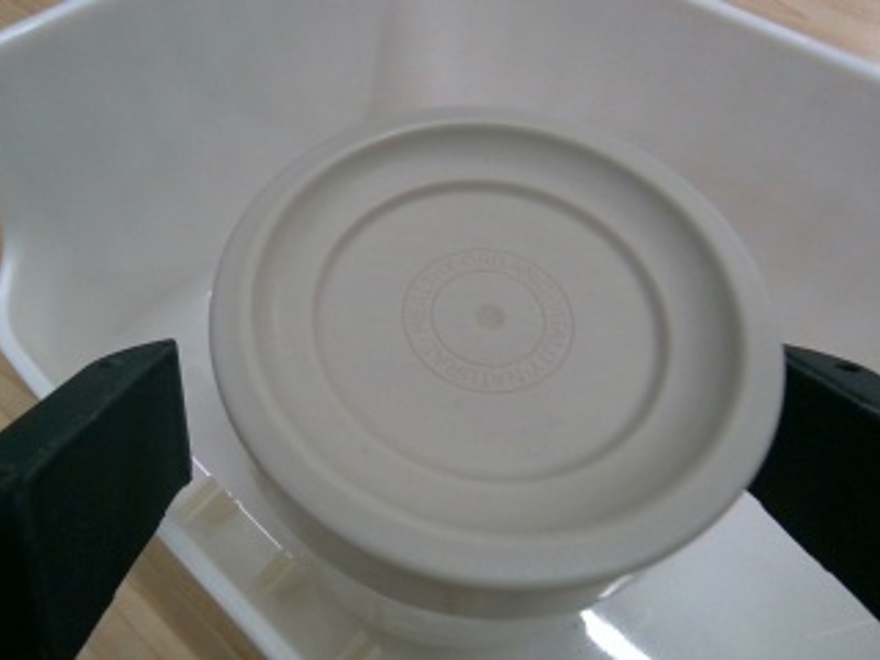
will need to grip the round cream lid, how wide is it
~7.2 cm.

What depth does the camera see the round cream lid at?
~8.6 cm.

